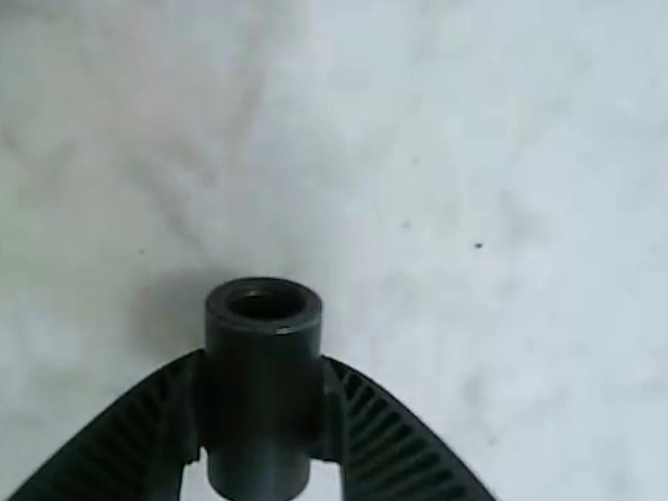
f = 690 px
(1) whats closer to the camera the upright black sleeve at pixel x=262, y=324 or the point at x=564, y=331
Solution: The upright black sleeve at pixel x=262, y=324
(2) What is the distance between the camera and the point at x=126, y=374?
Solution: 12.5cm
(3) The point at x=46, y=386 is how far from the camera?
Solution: 12.5cm
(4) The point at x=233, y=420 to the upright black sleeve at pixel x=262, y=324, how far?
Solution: 1.8cm
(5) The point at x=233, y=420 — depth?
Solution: 11.3cm
